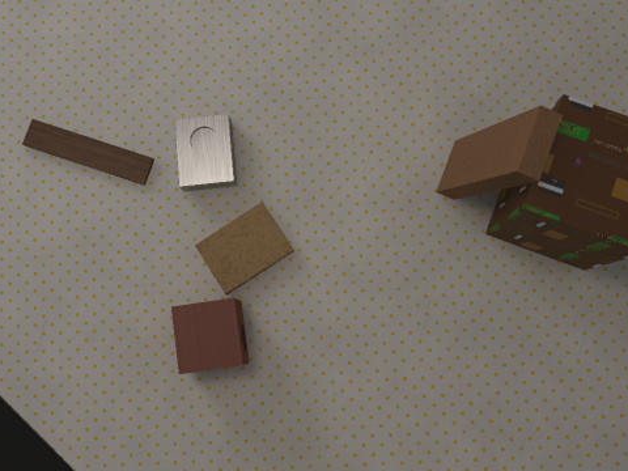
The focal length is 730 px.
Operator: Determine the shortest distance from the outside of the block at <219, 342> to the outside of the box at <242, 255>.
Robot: 0.7cm
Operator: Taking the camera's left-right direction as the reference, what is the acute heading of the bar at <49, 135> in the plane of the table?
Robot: 19 degrees
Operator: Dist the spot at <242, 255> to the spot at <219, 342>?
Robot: 9.3cm
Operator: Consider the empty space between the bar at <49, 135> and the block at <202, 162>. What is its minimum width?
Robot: 2.7cm
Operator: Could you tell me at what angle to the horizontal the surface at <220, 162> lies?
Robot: 0 degrees
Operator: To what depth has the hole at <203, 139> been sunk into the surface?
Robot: 0.5cm
